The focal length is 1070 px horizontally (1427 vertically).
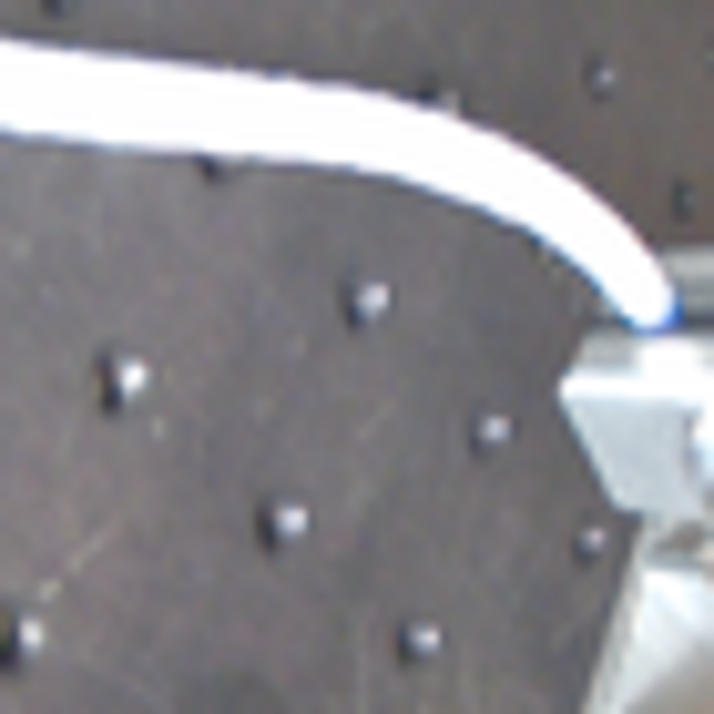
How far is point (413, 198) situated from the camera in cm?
14.1

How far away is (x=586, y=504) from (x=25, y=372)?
8.6 cm

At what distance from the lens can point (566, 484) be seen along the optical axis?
0.156 m

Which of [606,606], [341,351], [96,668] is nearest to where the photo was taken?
[96,668]

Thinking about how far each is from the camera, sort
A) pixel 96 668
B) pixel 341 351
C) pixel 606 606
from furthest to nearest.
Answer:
pixel 606 606 > pixel 341 351 > pixel 96 668

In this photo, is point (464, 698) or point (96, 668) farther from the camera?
point (464, 698)

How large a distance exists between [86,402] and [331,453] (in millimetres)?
32

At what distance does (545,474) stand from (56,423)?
0.073 meters

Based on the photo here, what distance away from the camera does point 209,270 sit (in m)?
0.123

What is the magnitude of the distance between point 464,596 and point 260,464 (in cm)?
3.5

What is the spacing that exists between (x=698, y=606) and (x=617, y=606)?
0.042ft

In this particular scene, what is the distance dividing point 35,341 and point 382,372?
0.046 m

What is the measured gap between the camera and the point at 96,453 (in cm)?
11.4

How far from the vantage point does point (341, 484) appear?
133 mm

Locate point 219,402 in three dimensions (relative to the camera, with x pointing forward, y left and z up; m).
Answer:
(0.124, 0.016, -0.004)

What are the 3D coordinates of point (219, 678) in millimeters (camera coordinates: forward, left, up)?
(122, 16, -28)

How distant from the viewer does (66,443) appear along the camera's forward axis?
11.2 cm

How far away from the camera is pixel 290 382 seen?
0.129 metres

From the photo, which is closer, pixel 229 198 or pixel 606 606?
pixel 229 198

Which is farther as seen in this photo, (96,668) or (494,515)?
(494,515)

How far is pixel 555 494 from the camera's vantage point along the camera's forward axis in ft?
0.507

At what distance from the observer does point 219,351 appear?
124 millimetres

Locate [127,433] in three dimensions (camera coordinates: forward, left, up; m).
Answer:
(0.117, 0.025, -0.006)
